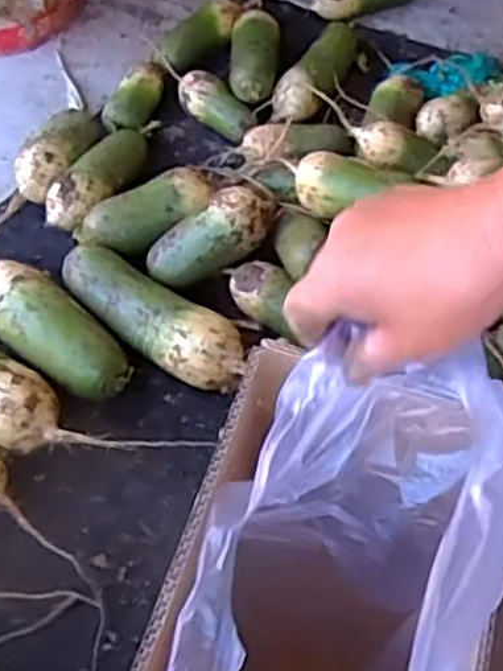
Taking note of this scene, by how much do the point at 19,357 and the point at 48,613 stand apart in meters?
0.267

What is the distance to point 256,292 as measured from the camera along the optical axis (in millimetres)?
846

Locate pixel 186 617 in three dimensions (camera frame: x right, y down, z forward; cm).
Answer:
(-3.0, 12.8, 35.8)

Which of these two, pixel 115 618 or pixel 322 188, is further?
pixel 322 188

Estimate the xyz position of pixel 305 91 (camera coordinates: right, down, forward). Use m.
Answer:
(0.068, -0.310, 0.982)

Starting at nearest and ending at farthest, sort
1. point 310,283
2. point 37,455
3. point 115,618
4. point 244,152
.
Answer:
point 310,283 < point 115,618 < point 37,455 < point 244,152

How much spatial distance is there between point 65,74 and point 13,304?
467mm

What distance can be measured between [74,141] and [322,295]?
2.288 ft

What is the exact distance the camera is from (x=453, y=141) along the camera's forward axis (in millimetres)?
942

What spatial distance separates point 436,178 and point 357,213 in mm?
558

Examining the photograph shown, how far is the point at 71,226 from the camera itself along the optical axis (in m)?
0.940

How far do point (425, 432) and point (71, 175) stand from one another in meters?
0.642

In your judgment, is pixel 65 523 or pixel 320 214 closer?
pixel 65 523

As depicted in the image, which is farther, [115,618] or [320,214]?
[320,214]

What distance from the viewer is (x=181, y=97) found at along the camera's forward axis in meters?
1.038

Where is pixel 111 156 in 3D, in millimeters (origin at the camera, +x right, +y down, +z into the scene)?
(-173, -221, 954)

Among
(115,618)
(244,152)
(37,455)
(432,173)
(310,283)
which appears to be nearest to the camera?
(310,283)

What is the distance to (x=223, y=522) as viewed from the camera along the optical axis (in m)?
0.381

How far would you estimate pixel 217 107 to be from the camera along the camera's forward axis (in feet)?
3.312

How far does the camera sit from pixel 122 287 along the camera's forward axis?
83.4 centimetres

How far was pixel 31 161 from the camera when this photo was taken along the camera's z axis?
3.101ft

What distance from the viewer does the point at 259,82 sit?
101.4 centimetres

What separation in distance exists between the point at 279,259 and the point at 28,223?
0.337 m
